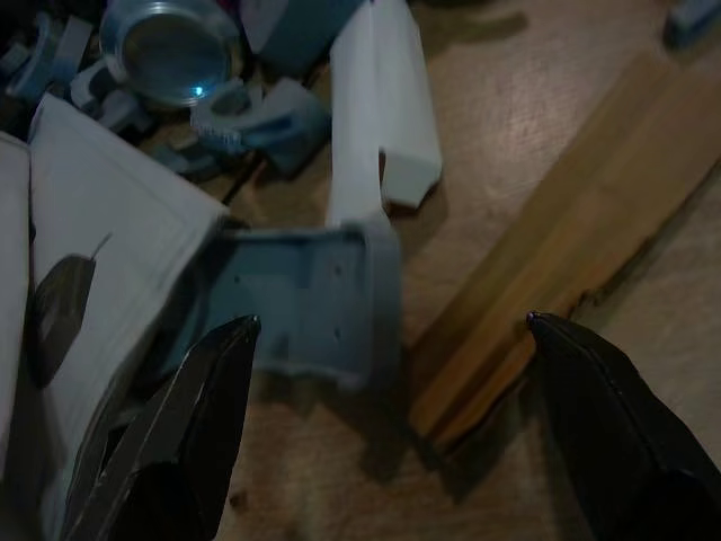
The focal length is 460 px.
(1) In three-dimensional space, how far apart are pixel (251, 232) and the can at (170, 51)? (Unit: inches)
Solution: 4.3 in
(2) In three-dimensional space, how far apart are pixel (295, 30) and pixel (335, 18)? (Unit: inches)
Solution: 0.7 in
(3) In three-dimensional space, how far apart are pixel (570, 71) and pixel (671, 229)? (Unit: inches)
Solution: 2.6 in
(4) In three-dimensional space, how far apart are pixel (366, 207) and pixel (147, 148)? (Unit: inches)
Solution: 6.2 in
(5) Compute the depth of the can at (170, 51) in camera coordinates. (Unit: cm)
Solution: 20.8 cm
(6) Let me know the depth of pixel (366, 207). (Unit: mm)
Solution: 140 mm
